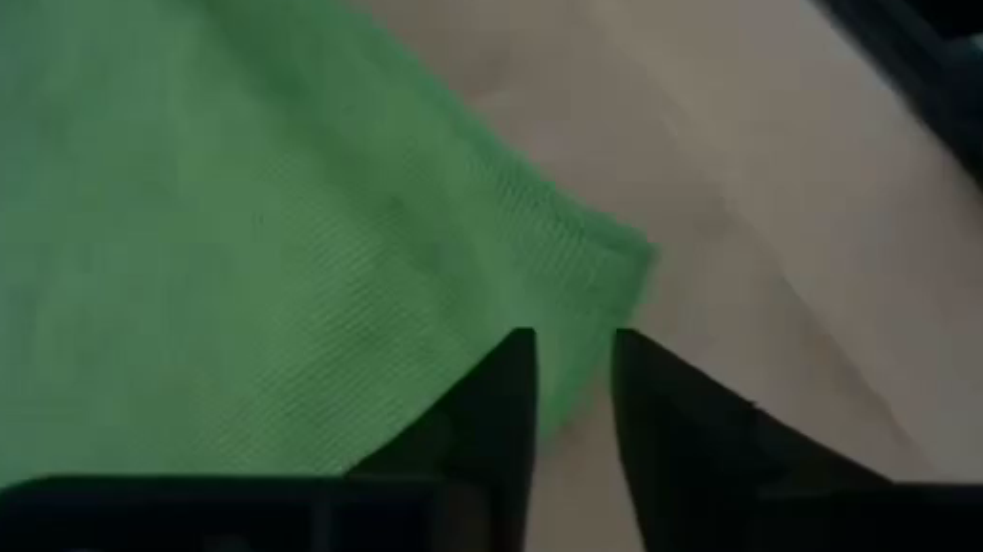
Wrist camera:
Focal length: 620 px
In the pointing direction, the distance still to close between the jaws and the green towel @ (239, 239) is 1.5 inches.
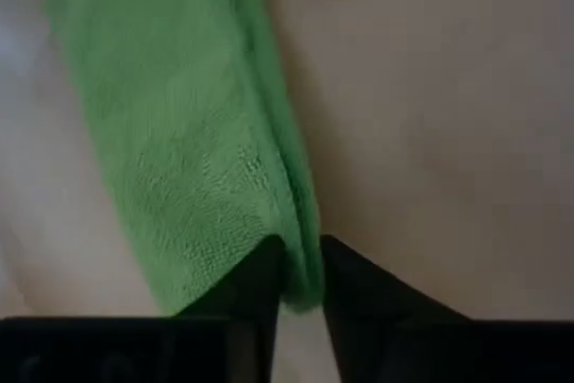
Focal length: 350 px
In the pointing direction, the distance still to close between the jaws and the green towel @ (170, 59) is 2.5 inches.
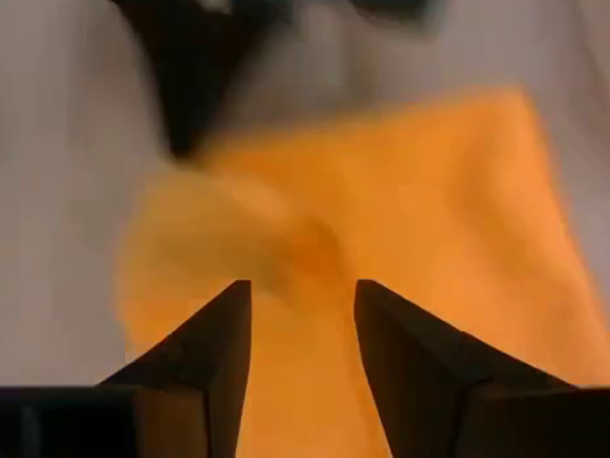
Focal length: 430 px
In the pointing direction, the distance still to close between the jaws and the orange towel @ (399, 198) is 4.1 inches.
